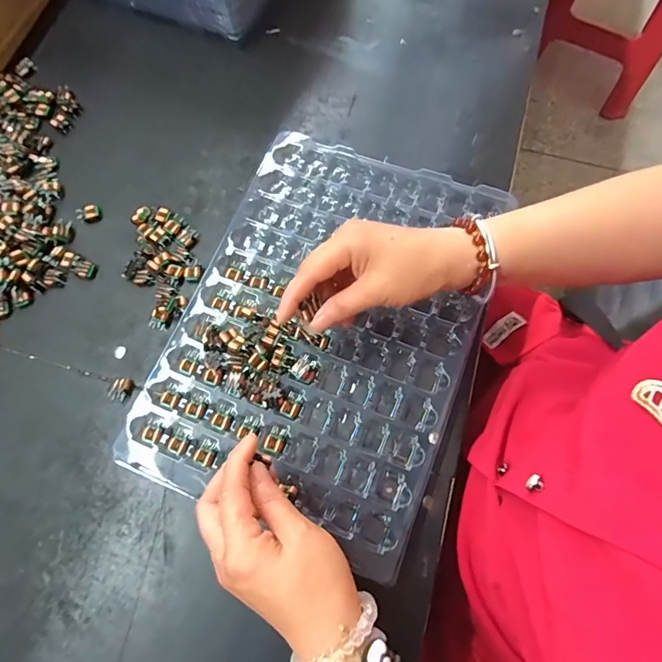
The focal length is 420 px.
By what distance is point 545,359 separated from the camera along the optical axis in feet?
1.209

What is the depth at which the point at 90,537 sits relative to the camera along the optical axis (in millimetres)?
334

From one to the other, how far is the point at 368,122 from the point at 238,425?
1.077 feet

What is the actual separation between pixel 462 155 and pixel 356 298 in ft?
0.725

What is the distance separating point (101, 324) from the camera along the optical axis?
388 millimetres

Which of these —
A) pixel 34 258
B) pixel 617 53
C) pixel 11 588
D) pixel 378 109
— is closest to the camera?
pixel 11 588

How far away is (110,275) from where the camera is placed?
0.402 meters

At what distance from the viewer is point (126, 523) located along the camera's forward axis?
336 mm

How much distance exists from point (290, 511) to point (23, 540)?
24.4 centimetres

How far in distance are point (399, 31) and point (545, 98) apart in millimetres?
1018

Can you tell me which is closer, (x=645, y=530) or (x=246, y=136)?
(x=645, y=530)

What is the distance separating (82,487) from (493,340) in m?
0.436

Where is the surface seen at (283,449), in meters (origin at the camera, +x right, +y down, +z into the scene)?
(-0.038, 0.095, 0.338)

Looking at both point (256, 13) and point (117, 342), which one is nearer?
point (117, 342)

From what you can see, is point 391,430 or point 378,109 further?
point 378,109

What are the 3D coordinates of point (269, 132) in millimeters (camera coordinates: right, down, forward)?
(-64, -208, 443)

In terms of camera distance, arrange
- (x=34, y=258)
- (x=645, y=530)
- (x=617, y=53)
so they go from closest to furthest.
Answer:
(x=645, y=530) → (x=34, y=258) → (x=617, y=53)

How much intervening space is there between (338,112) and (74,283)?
31.4 centimetres

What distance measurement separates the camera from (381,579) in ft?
0.989

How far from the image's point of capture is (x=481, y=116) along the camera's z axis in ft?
1.404

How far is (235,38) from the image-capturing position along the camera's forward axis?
18.34 inches

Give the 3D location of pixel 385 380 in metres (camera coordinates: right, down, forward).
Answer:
(0.044, 0.040, 0.343)

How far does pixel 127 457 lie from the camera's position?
1.106ft
